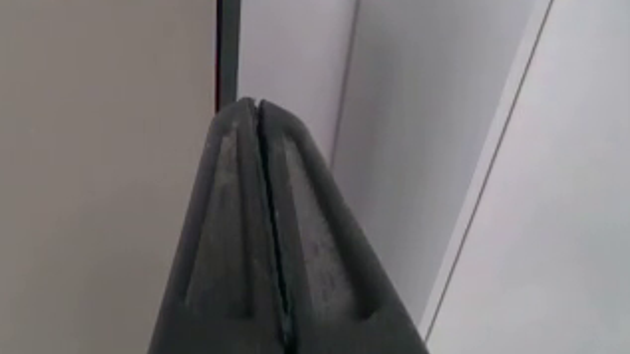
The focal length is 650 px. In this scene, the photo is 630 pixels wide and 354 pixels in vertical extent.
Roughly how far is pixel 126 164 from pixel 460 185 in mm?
233

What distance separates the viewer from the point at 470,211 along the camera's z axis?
48.3cm

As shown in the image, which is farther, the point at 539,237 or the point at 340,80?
the point at 340,80

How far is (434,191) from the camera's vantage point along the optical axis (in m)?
0.52

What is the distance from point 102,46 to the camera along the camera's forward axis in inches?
13.01

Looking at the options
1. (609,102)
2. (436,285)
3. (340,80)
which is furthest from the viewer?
(340,80)

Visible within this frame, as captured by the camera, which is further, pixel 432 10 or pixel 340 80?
pixel 340 80

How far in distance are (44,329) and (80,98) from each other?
0.22m

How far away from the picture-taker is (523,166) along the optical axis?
1.508ft

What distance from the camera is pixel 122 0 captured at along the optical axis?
0.32 metres

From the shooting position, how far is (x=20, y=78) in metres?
0.33

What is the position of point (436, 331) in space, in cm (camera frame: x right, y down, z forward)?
(9.7, 12.8, 57.9)

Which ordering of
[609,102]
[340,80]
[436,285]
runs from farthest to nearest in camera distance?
1. [340,80]
2. [436,285]
3. [609,102]

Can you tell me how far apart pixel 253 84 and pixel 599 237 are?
359mm

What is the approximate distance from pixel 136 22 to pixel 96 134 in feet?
0.25

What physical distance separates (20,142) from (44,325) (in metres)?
0.18

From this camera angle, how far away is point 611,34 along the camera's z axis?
1.313 feet

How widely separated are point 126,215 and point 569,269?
349 mm

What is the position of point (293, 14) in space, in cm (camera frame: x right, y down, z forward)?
(-2.5, -16.4, 66.3)

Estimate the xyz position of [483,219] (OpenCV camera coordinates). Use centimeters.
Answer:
(11.5, 3.0, 49.1)

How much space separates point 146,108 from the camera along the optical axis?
360mm

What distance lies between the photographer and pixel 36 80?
0.34 meters

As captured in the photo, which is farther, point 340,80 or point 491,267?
point 340,80
